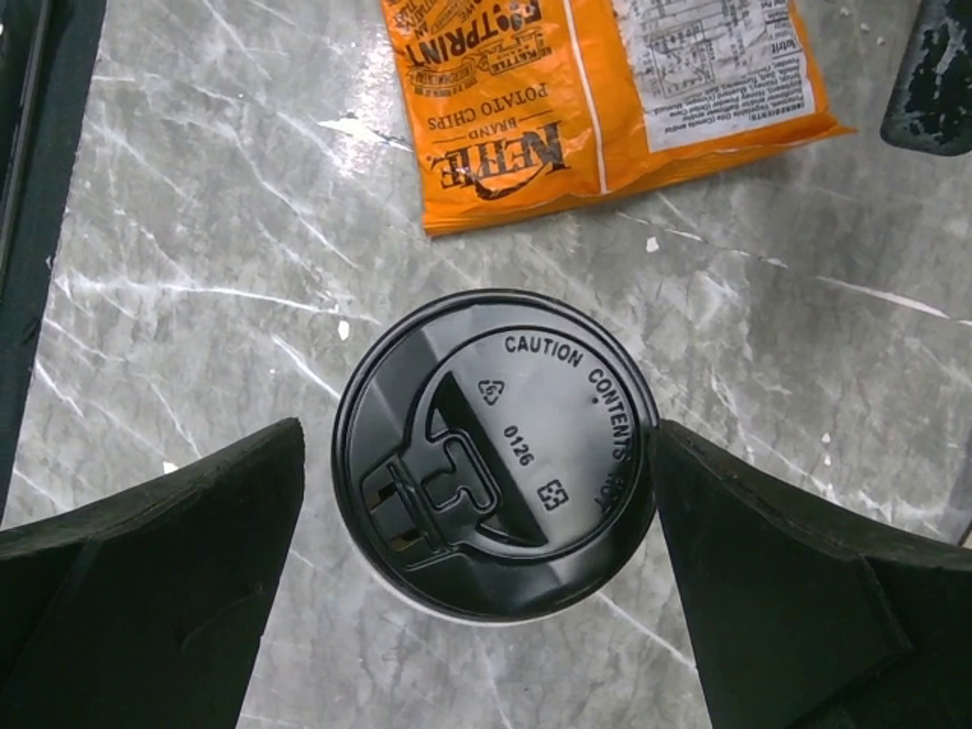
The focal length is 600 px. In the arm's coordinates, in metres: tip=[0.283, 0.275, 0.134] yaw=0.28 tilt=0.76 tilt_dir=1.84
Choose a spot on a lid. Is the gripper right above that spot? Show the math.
Lid: pixel (497, 418)
Going straight down, the gripper lands at: (475, 435)
Gap right in the image ≈ 0.006 m
Gap up in the image ≈ 0.003 m
Image right, in the arm's axes = (cos(yaw), sin(yaw)) = (cos(0.28), sin(0.28)) = (0.961, 0.276)
Image up, in the arm's axes = (-sin(yaw), cos(yaw)) = (-0.276, 0.961)
Move = gap right × image right + gap up × image up = 0.006 × (0.961, 0.276) + 0.003 × (-0.276, 0.961) = (0.005, 0.005) m
New position = tip + move = (0.283, 0.275) + (0.005, 0.005) = (0.288, 0.280) m
Distance to move = √(0.005² + 0.005²) = 0.007 m
Lined up (within 0.02 m)? 0.007 < 0.02, so yes
